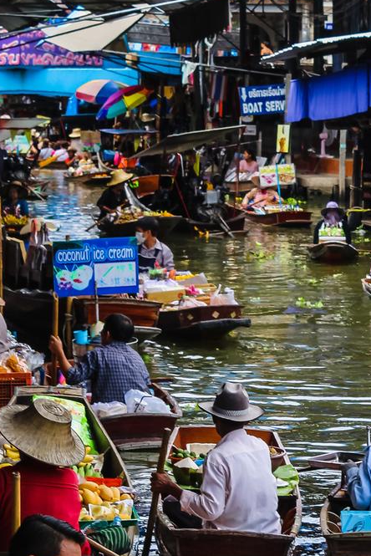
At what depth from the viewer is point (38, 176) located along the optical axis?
1716 inches

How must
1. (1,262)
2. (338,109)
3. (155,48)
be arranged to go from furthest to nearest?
(155,48) → (338,109) → (1,262)

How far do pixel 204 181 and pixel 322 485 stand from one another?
20251 mm

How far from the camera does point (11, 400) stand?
9.06 metres

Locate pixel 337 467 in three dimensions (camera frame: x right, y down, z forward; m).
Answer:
(1.13, 1.40, 8.57)

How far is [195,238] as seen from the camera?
2564 cm

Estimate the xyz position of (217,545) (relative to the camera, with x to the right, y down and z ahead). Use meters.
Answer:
(0.19, 1.61, 6.94)

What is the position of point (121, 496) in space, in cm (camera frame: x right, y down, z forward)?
(-42, 142, 754)

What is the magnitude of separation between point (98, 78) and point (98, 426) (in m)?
33.9

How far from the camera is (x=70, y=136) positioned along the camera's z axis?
5552 cm

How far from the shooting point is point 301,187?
33419 mm

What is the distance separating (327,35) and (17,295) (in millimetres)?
27513

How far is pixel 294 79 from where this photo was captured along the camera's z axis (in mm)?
26325

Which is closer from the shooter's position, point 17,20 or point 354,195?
point 17,20

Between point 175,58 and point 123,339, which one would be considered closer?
point 123,339

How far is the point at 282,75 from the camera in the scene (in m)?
31.8

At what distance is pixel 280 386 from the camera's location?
12.7 metres

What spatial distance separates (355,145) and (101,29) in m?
8.04

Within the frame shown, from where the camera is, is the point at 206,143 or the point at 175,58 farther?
the point at 175,58

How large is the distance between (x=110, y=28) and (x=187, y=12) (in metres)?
15.5

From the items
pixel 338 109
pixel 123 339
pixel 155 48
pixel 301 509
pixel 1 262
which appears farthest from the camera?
pixel 155 48

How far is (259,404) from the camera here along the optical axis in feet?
39.4

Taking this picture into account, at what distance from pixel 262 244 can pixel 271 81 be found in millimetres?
11764
